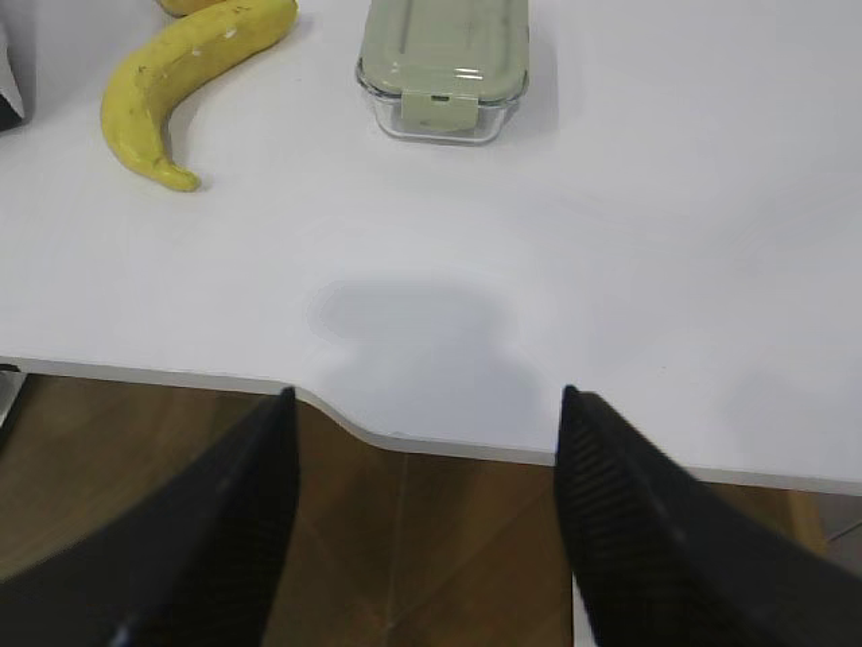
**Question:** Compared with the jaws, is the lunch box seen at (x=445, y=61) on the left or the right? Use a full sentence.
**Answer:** In this image, the lunch box seen at (x=445, y=61) sits on the gripper's right.

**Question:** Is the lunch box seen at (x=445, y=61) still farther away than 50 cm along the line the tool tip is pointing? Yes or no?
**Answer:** No

